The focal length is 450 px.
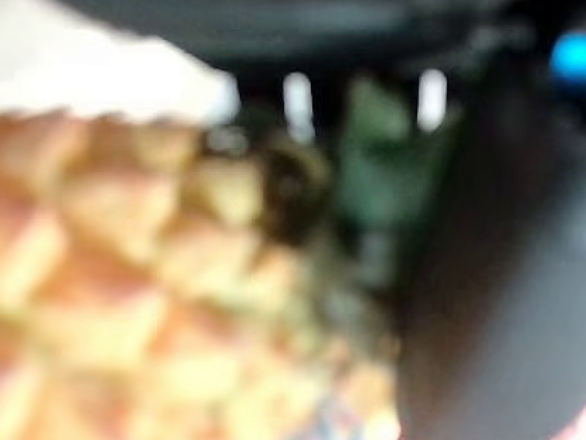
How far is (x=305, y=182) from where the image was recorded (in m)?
0.085

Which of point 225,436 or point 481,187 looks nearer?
point 481,187

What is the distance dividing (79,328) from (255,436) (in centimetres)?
3.4

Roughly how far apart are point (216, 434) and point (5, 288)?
0.128ft

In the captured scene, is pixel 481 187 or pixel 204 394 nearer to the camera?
pixel 481 187

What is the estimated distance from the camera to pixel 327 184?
0.279 feet

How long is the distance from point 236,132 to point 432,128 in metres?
0.038

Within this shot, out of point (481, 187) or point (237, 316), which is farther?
point (237, 316)

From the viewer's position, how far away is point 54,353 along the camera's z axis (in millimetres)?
69

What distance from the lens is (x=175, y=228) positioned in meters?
0.078

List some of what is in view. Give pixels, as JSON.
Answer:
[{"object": "fruit", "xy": [49, 283]}]

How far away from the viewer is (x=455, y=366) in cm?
6.3

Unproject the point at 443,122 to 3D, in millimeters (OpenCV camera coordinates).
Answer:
(23, -15, 67)

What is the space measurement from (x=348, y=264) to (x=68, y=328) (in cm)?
4.4

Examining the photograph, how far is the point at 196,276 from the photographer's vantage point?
78mm

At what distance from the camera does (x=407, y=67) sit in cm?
7.3

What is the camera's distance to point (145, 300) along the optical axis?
0.074 meters

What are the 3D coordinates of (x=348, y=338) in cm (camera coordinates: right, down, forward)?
(1.0, 2.2, 8.3)
